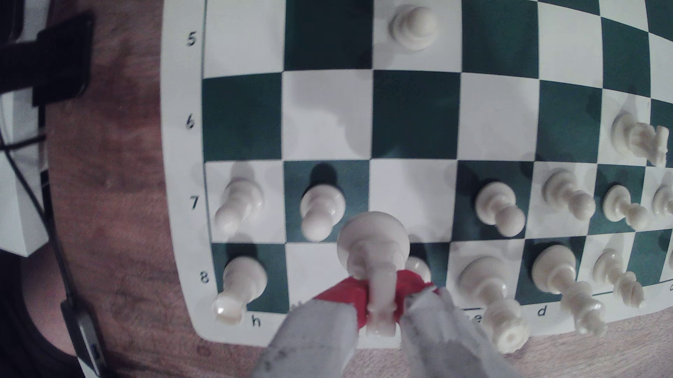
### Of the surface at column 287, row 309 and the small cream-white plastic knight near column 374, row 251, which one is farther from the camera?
I'd go with the surface at column 287, row 309.

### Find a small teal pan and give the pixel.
This image doesn't seem to have a small teal pan in it.

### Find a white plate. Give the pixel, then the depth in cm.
There isn't a white plate in this view.

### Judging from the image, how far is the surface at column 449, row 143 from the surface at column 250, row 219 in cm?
I get 9.0 cm.

